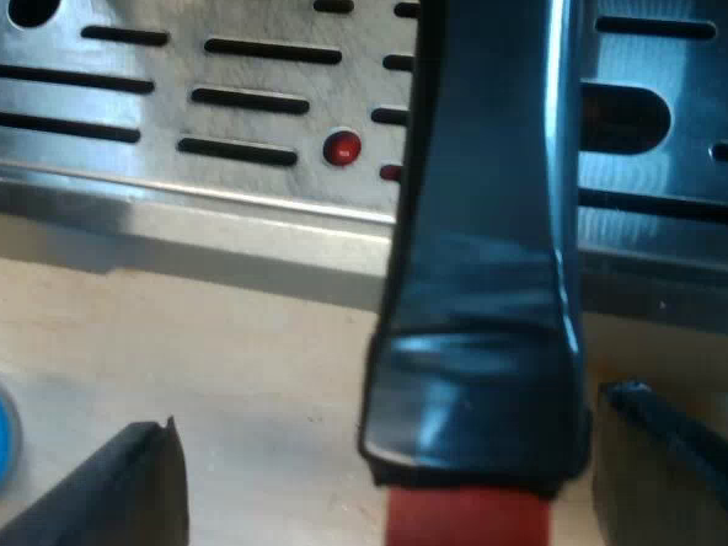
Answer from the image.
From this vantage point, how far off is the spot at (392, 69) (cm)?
20.9 cm
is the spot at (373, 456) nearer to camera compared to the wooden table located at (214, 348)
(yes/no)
yes
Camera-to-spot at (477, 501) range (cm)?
8.6 cm
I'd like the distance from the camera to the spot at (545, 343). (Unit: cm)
8.4 cm
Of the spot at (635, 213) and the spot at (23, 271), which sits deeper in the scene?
the spot at (23, 271)
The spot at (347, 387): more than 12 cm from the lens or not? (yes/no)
yes
